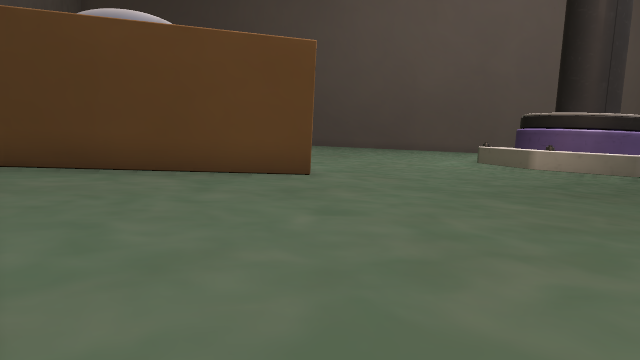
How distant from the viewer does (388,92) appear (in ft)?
7.536

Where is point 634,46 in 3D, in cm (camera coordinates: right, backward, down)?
(192.6, -268.5, -81.7)

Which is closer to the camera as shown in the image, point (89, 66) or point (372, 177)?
point (89, 66)

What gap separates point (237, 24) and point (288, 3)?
0.269m

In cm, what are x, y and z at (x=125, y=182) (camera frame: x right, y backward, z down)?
(-18.7, -42.2, 0.2)

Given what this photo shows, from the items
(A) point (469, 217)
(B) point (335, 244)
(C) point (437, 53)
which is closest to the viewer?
(B) point (335, 244)

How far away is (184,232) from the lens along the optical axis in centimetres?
23.2

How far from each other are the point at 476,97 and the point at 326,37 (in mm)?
911

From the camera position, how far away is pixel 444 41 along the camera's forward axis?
234.8 cm

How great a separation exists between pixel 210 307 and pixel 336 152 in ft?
4.428

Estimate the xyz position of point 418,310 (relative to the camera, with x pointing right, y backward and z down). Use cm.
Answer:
(3.2, -14.2, 4.2)

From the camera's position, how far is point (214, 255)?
0.631 feet

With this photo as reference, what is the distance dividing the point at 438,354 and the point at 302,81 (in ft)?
1.650

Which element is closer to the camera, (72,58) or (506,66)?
(72,58)

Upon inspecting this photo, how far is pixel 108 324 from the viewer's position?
0.121 meters

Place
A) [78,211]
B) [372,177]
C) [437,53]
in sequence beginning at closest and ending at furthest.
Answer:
[78,211] → [372,177] → [437,53]

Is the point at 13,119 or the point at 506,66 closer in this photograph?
the point at 13,119

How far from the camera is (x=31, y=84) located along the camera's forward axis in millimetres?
500

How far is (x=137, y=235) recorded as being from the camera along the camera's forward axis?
8.68 inches

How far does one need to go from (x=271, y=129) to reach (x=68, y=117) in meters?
0.240

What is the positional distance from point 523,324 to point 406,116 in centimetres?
227.2

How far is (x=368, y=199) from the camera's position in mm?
391

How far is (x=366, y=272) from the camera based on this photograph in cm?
17.9
